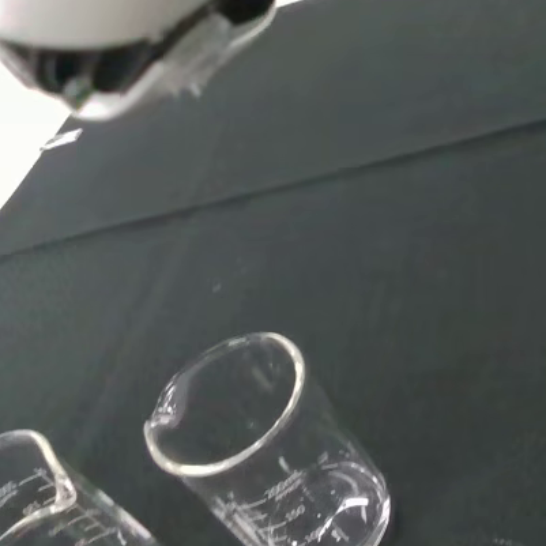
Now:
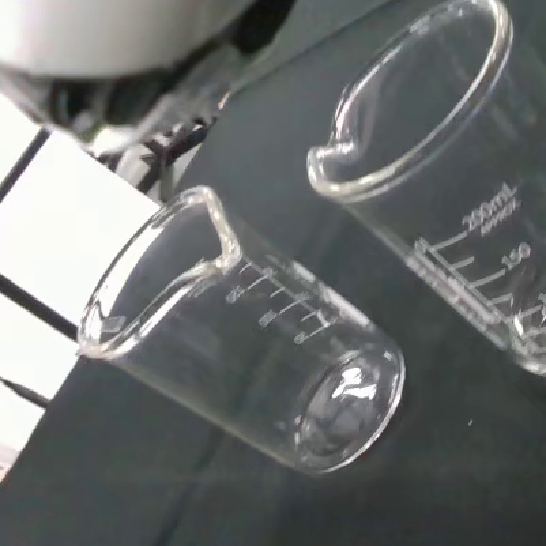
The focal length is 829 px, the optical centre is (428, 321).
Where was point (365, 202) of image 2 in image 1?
[199, 480]
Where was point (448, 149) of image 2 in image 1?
[263, 452]
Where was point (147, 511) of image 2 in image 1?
out of view
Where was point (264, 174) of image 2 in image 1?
[9, 362]
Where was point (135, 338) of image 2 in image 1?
out of view
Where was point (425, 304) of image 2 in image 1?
[191, 515]
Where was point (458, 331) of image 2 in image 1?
[222, 542]
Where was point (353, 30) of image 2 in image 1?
[103, 235]
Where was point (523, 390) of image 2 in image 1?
out of view
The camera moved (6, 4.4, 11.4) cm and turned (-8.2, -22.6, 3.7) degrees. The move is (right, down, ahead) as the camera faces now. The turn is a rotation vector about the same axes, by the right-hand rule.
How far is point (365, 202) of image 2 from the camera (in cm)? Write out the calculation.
In image 1: (199, 480)
Lens distortion: small
With the camera's turn undone = (199, 480) rotated by (8.2, 22.6, -3.7) degrees = (540, 359)
Parallax in x = 540 − 365 = 175 px
Pixels from centre = 540 − 428 = 112 px
Depth = (focal length × move right − pixels from centre × move ahead) / parallax = (829 × 6 − 112 × 11.4) / 175 = (4974 − 1276.8) / 175 = 3697.2 / 175 = 21.1 cm
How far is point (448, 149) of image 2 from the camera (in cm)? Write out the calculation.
In image 1: (263, 452)
Lens distortion: small
With the camera's turn undone = (263, 452) rotated by (8.2, 22.6, -3.7) degrees = (600, 331)
Parallax in y = 331 − 149 = 182 px
Pixels from centre = 331 − 321 = 10 px
Depth = (focal length × move down − pixels from centre × move ahead) / parallax = (829 × 4.4 − 10 × 11.4) / 182 = (3647.6 − 114) / 182 = 3533.6 / 182 = 19.4 cm
